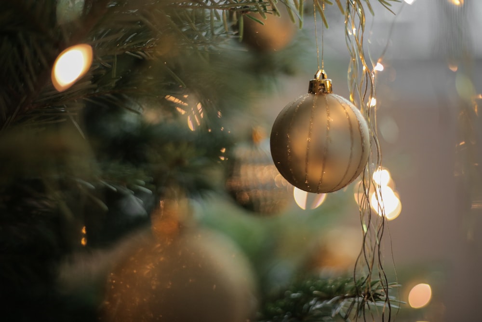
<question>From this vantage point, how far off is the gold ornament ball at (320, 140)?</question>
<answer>roughly 0.372 metres</answer>
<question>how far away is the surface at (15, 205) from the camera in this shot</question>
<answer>roughly 0.336 metres</answer>
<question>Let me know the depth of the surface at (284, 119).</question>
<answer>roughly 0.382 metres</answer>
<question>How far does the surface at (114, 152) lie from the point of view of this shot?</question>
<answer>roughly 0.446 metres</answer>
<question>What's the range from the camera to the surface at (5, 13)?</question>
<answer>roughly 0.263 metres</answer>
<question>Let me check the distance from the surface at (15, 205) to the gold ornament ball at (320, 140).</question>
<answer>roughly 0.174 metres</answer>
